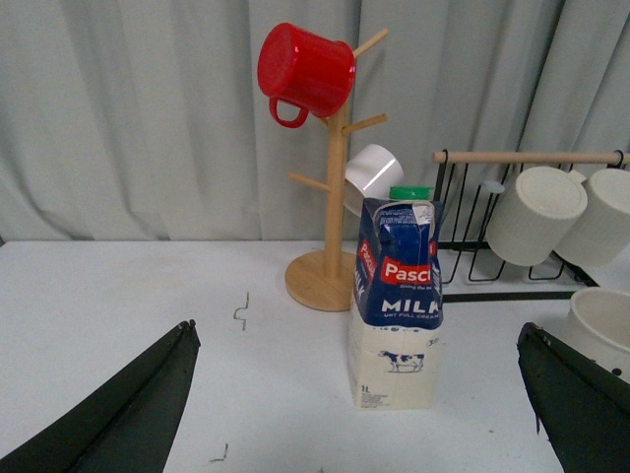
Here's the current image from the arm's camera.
**Question:** how far up or down should you move the gripper, in its own frame, to line up on the cup at (307, 69)?
**Answer:** That's 3.0 cm up, gripper frame.

**Question:** Is the separation between the wooden mug tree at (320, 276) and the tool tip below 80 cm?
**Answer:** yes

**Question:** Can you see if the cup at (307, 69) is left of the fingertips?
**Answer:** yes

**Question:** How far off are the gripper fingertips from the white mug at (375, 169)?
**Answer:** About 38.0 cm.

